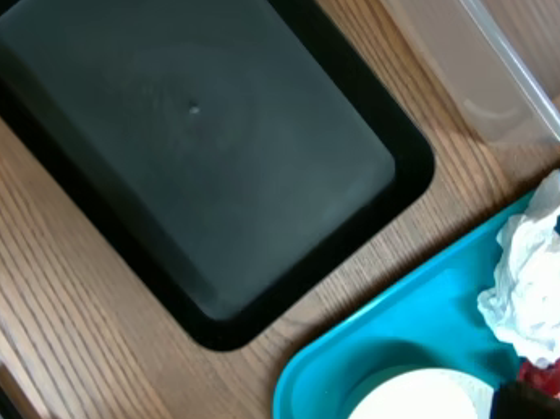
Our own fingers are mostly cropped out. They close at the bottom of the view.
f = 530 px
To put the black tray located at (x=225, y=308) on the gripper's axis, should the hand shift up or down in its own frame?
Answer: down
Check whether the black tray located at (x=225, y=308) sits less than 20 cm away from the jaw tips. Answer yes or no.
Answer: no
